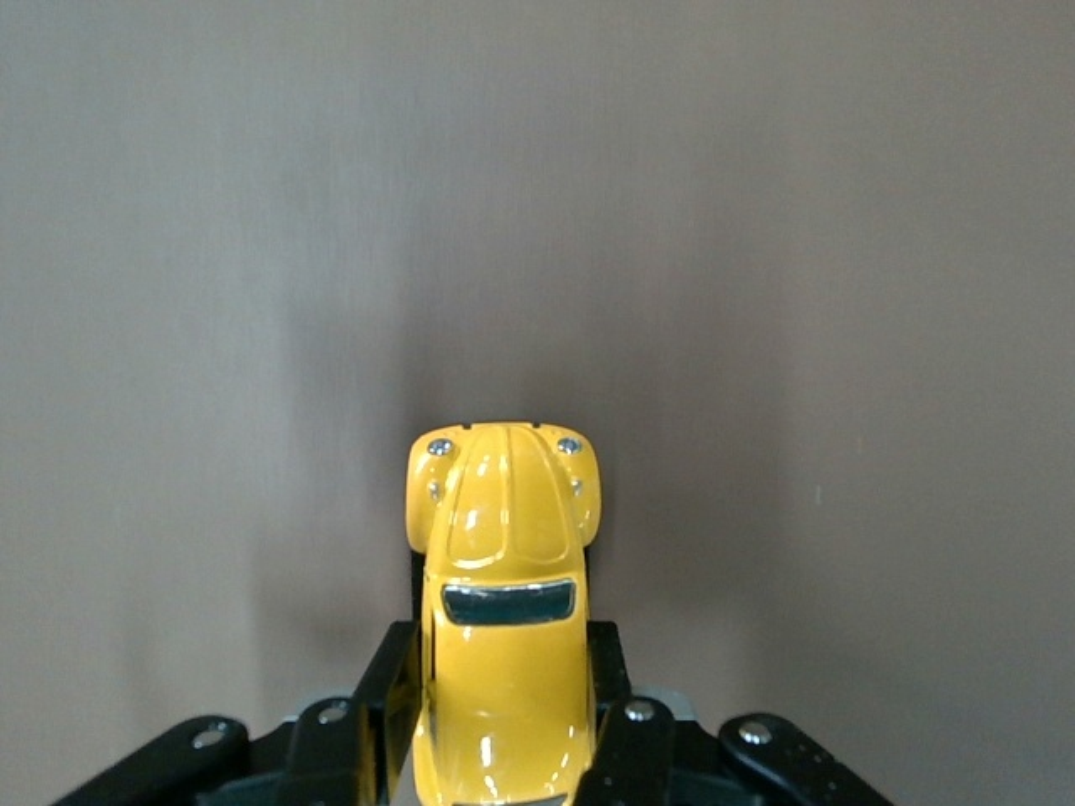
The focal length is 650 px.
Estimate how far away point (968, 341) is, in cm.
19.0
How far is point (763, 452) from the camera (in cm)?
18.3
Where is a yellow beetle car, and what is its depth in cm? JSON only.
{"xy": [501, 494], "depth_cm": 14.5}
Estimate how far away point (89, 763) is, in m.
0.163
